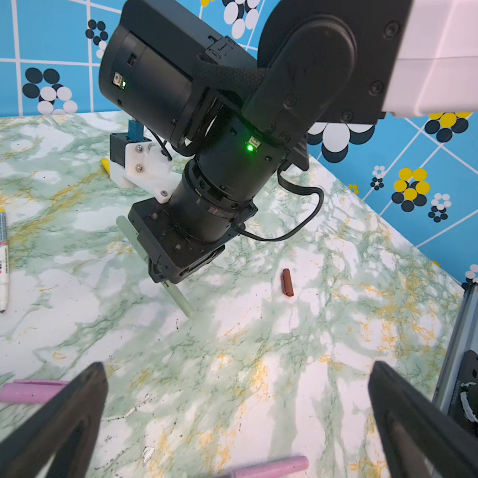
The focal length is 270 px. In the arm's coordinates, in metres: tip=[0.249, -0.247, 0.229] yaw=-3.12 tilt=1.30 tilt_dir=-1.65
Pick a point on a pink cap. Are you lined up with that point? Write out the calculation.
Pink cap: pixel (28, 391)
Where the gripper would land if lowered vertically: (153, 466)
Error right in the picture ≈ -0.115 m
Error up in the picture ≈ 0.040 m
Picture right, in the arm's axes = (cos(yaw), sin(yaw)) = (cos(-3.12), sin(-3.12)) = (-1.000, -0.022)
Picture up, in the arm's axes = (-sin(yaw), cos(yaw)) = (0.022, -1.000)
Move = error right × picture right + error up × picture up = -0.115 × (-1.000, -0.022) + 0.040 × (0.022, -1.000) = (0.116, -0.037) m
New position = tip + move = (0.249, -0.247) + (0.116, -0.037) = (0.365, -0.284) m
Length of the move = √(0.116² + (-0.037)²) = 0.122 m
Lined up (within 0.02 m)? 0.122 ≥ 0.02, so no
